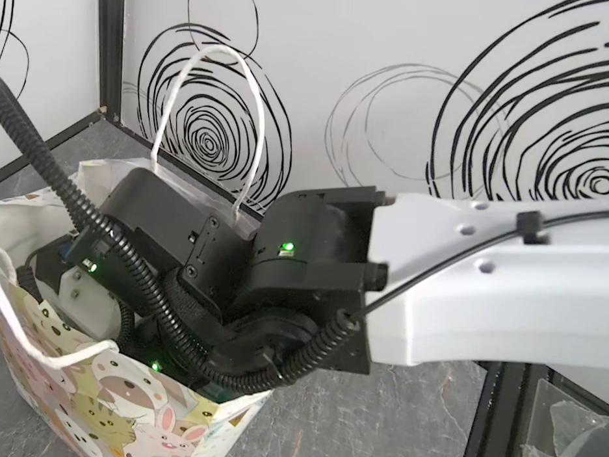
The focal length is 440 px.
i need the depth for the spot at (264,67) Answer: 0.637 metres
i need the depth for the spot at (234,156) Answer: 0.733 metres
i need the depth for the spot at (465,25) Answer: 0.527 metres
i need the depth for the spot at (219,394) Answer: 0.247 metres
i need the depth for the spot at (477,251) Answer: 0.194 metres
